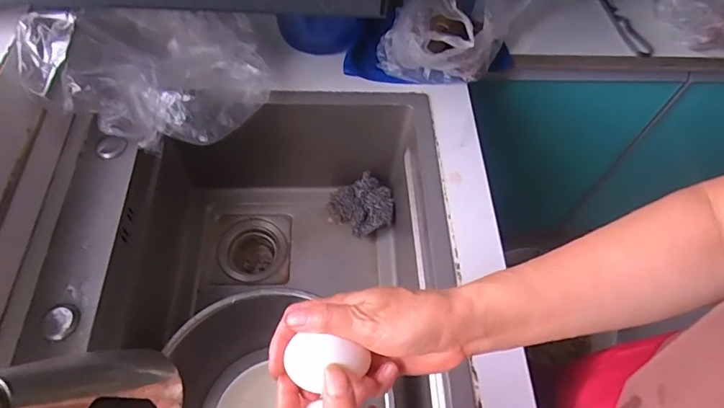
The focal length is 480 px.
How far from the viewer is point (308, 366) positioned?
1.018 feet

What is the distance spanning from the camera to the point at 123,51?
0.568 metres

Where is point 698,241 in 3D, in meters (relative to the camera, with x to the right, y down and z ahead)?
(0.217, 0.024, 0.307)

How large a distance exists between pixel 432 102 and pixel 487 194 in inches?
6.66

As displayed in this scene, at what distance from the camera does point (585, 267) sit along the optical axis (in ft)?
1.012

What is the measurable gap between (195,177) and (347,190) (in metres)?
0.249

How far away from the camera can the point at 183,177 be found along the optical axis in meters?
0.772

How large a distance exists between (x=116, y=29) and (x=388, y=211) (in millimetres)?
449

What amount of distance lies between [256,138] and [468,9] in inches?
15.98

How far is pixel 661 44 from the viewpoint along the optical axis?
0.792m

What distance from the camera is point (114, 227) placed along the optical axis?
55.6 cm

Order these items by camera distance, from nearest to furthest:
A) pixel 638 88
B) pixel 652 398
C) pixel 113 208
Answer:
1. pixel 652 398
2. pixel 113 208
3. pixel 638 88

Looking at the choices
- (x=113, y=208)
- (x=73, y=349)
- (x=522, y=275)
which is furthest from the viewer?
(x=113, y=208)

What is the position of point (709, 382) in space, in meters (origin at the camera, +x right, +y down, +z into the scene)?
(0.170, 0.087, 0.233)

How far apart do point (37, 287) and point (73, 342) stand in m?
0.097

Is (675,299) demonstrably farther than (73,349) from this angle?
No

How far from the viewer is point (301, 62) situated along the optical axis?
711 mm

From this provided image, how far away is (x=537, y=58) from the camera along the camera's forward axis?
0.762 metres

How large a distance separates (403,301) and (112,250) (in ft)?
1.282

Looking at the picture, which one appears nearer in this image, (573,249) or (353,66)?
(573,249)

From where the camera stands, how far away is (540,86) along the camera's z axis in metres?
0.876

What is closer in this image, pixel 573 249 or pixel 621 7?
pixel 573 249

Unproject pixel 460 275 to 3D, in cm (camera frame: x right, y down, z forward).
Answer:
(11.2, 8.1, 54.0)
